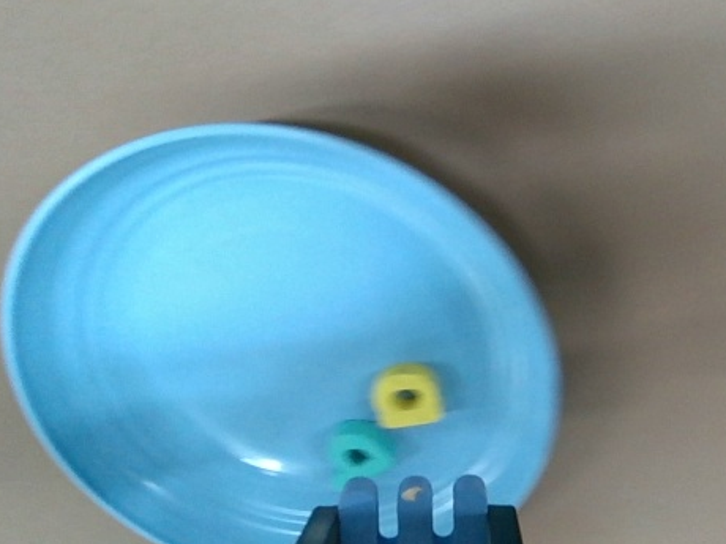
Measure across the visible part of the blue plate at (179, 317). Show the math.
True span ≈ 19.3 cm
Edges: (16, 394), (529, 283)
Span in pixels = sqrt((529 - 16)^2 + (394 - 283)^2) = 525 px
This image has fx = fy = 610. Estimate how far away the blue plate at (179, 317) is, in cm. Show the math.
Depth = focal length * true span / span in pixels = 610 * 19.3 / 525 = 22.4 cm
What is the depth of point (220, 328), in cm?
23.6
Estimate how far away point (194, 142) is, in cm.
19.3
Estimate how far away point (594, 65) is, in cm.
19.4
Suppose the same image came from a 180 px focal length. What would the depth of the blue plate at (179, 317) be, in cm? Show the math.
Depth = focal length * true span / span in pixels = 180 * 19.3 / 525 = 6.6 cm
